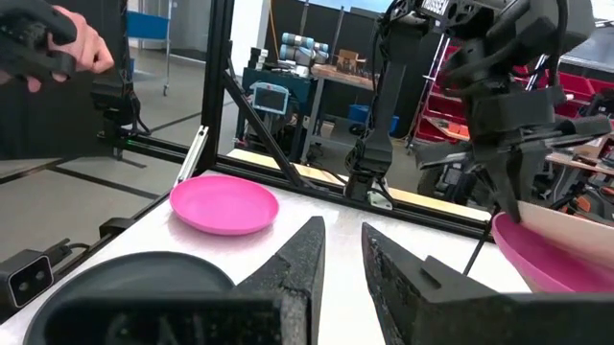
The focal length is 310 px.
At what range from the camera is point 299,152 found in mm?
2945

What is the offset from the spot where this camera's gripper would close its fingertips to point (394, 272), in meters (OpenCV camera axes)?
(0.010, 0.004, -0.037)

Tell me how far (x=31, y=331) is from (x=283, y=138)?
108.25 inches

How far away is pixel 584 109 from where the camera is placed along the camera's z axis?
3313mm

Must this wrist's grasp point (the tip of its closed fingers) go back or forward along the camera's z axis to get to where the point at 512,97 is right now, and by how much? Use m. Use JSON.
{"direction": "forward", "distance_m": 0.186}

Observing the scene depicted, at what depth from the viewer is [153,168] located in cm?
233.8

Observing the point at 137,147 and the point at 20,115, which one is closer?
the point at 137,147

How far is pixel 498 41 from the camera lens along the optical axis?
318 millimetres

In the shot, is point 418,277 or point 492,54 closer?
point 418,277

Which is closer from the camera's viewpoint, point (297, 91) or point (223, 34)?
point (223, 34)

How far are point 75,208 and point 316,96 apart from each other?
6.159 ft

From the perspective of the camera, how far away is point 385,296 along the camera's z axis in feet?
0.263

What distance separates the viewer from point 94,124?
229.0 centimetres

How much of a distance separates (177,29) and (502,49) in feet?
16.820

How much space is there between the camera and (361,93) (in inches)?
140.84

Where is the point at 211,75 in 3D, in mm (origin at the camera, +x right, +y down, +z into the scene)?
(-198, -202, 632)

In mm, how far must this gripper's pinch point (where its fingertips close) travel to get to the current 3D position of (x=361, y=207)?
584

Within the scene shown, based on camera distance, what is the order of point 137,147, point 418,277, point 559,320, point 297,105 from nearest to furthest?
point 559,320 → point 418,277 → point 137,147 → point 297,105

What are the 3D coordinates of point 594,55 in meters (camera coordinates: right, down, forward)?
(3.507, -1.465, 3.784)

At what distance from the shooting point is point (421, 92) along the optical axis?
381.9cm

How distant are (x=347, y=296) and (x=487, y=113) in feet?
0.966

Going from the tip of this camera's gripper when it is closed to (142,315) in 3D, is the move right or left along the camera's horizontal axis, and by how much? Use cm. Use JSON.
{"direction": "left", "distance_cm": 3.0}

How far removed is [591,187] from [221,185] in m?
3.543

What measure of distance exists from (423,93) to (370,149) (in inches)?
138.60

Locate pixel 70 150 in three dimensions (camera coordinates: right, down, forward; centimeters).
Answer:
(-172.3, -16.9, 222.8)

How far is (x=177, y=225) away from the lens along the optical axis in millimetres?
499

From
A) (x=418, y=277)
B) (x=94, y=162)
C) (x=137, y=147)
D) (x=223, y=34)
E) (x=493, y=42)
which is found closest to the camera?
(x=418, y=277)
